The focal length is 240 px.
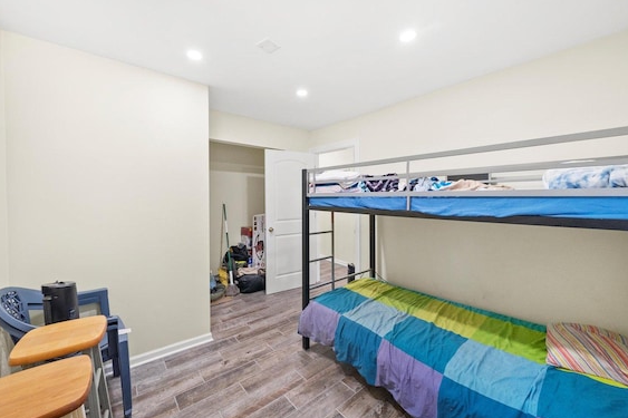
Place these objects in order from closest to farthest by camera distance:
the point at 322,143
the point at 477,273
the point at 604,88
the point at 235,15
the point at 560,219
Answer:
the point at 560,219 < the point at 235,15 < the point at 604,88 < the point at 477,273 < the point at 322,143

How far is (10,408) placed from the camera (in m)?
0.69

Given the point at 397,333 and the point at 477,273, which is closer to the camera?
the point at 397,333

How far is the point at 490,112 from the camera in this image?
2.06 metres

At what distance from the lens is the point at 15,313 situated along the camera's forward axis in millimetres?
1382

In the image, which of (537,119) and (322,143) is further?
(322,143)

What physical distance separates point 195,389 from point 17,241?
1.53 meters

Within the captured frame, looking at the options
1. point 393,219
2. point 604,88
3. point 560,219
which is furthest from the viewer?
point 393,219

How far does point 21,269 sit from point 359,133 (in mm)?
3255

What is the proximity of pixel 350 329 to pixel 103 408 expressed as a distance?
1.49 metres

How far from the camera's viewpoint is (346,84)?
223cm

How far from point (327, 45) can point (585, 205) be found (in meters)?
1.65

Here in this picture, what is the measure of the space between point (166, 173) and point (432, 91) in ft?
8.65

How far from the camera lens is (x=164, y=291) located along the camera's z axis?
6.81ft

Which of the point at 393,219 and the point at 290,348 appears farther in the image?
the point at 393,219

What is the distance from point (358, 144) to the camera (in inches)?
123

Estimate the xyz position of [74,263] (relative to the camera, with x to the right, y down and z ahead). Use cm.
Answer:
(-171, 38, 169)

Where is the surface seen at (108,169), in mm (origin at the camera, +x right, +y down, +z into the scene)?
(-1570, -304, 1779)

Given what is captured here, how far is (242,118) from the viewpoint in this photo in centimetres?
301

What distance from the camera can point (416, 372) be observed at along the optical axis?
142cm

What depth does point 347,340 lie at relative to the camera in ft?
5.85

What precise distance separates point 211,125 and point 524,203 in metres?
2.89

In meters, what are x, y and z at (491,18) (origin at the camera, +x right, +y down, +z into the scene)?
(1.05, -1.13, 1.40)
